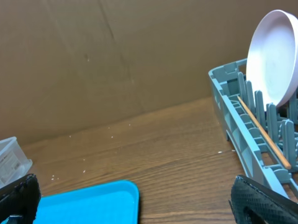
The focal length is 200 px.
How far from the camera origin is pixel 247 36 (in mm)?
545

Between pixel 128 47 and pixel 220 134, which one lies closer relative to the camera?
pixel 220 134

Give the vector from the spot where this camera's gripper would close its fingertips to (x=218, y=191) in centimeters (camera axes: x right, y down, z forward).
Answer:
(11.9, 9.4, 24.1)

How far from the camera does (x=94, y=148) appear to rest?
0.583m

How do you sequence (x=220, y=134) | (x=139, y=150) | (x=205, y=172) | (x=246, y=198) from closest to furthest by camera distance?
(x=246, y=198) < (x=205, y=172) < (x=220, y=134) < (x=139, y=150)

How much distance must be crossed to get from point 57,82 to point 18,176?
1.018 ft

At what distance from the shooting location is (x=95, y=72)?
61.8 cm

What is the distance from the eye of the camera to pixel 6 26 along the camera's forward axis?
1.861 ft

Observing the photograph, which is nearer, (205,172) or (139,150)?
(205,172)

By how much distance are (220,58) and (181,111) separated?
183 mm

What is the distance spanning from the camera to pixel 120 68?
60.6 cm

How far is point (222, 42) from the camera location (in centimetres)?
55.4

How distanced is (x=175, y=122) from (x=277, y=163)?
27.0 centimetres

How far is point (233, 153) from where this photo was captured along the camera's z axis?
1.299 feet

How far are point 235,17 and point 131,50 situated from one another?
28.2 cm

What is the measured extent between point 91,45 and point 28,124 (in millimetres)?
412

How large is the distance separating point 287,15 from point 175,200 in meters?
0.355

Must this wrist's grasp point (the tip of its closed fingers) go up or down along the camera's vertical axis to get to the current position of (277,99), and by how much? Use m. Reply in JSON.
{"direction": "up", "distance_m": 0.056}

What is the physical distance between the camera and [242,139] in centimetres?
29.2

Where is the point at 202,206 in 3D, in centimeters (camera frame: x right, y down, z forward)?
(8.2, 14.7, 32.1)

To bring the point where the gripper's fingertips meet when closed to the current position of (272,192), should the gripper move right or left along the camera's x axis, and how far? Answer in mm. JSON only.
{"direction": "right", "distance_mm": 53}

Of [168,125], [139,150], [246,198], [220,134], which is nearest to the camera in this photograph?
[246,198]

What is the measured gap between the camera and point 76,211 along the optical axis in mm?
392

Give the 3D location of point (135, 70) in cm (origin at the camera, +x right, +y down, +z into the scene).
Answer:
(-4.3, -12.5, 60.7)

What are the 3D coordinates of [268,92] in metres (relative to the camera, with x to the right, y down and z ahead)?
(0.237, -0.038, 0.418)

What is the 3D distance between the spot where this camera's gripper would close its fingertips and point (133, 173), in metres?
0.358

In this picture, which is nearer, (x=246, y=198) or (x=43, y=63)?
(x=246, y=198)
